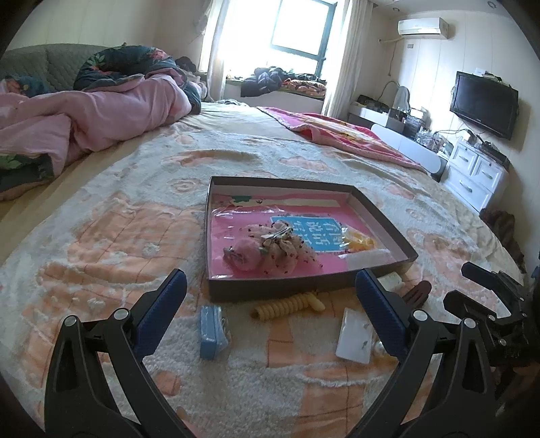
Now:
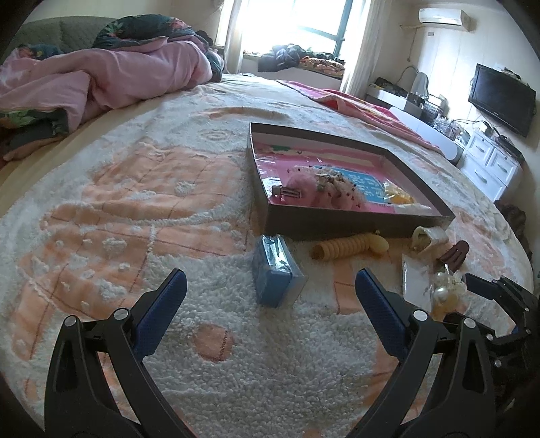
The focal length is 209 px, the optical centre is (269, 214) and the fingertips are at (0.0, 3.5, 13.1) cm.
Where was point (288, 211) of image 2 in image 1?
[225, 284]
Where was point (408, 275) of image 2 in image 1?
[346, 331]
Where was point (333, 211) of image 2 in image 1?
[265, 281]
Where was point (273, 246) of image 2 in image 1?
[208, 316]
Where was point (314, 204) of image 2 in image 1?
[258, 267]
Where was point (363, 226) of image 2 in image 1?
[304, 286]
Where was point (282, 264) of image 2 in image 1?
[211, 333]
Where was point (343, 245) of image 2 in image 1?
[278, 307]
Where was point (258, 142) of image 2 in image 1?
[220, 194]
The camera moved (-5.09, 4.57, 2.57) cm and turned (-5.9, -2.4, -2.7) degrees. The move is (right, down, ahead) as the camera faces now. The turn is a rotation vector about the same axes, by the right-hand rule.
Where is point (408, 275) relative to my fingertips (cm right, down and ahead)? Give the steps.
Same point in image 1: (346, 331)
Lens distortion: too large to triangulate
Depth ≈ 16.0 cm
Right of the camera ≈ 13.3 cm
Down from the camera ≈ 5.8 cm
From the fingertips = (right, down, depth) - fingertips = (13.3, 5.8, 16.0) - (0.0, 3.5, 13.1) = (13.3, 2.3, 2.9) cm
Between the fingers? no
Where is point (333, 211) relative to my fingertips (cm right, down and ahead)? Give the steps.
Same point in image 1: (265, 281)
Lens distortion: small
Without the rotation = (265, 281) rotated by (5.9, 2.4, 2.7) degrees = (271, 258)
Disparity in x = 271 - 333 = -62 px
Pixels from centre = 271 - 269 = 2 px
Depth = (focal length * move right - pixels from centre * move ahead) / disparity = (209 * (-5.09) - 2 * 2.57) / (-62) = (-1063.81 - 5.14) / (-62) = -1068.95 / (-62) = 17.2 cm
Right of the camera ≈ 5.5 cm
Down from the camera ≈ -0.3 cm
From the fingertips = (right, down, depth) - fingertips = (5.5, -0.3, 17.2) - (0.0, 3.5, 13.1) = (5.5, -3.8, 4.1) cm
Between the fingers? no
